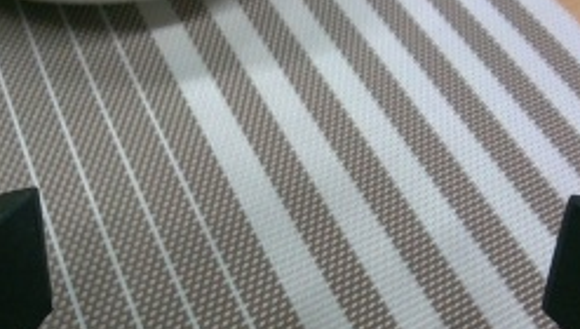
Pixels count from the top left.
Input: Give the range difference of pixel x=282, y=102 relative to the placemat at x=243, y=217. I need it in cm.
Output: 2.3 cm
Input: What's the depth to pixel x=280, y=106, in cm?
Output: 16.5 cm
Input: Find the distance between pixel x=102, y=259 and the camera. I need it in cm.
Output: 13.0 cm
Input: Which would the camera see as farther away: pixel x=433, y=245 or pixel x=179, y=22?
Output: pixel x=179, y=22
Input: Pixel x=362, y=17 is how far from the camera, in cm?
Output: 19.2 cm
